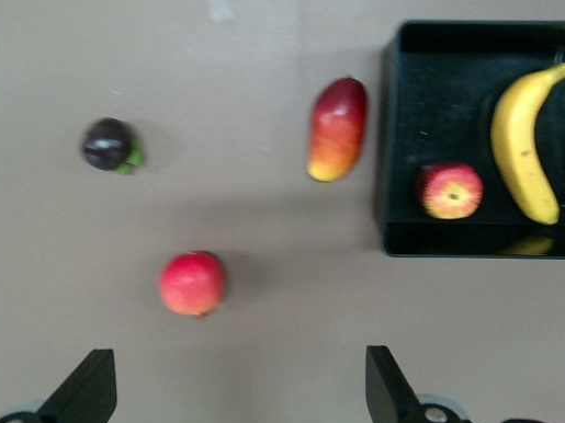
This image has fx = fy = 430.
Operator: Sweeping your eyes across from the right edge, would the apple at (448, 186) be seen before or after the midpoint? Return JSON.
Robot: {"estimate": "before"}
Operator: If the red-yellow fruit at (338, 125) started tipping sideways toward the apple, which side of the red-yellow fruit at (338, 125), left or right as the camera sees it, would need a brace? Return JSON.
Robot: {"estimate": "right"}
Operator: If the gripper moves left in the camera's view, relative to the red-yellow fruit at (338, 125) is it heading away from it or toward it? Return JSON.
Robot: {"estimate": "away from it"}
